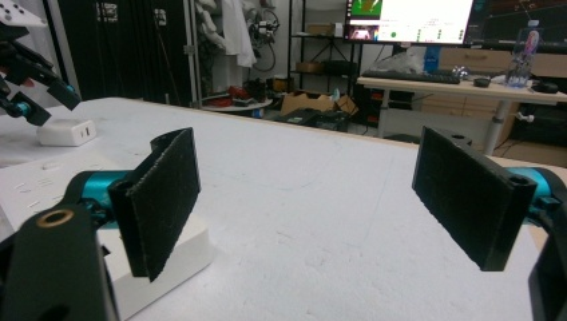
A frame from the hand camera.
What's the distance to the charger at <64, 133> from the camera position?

About 386 mm.

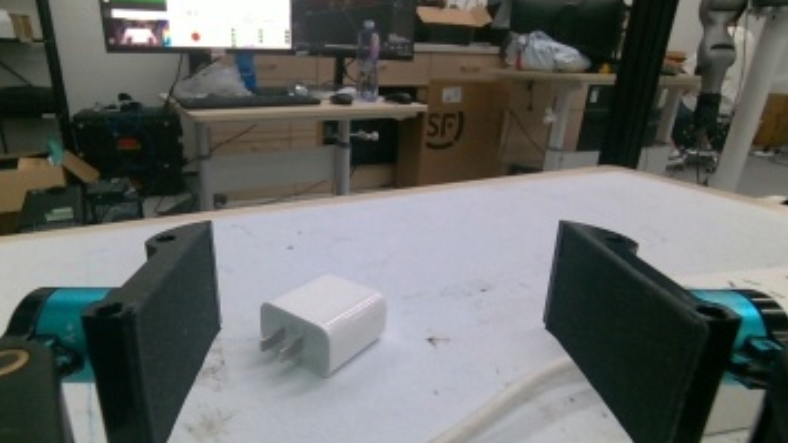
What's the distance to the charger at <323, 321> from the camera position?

About 228 mm.

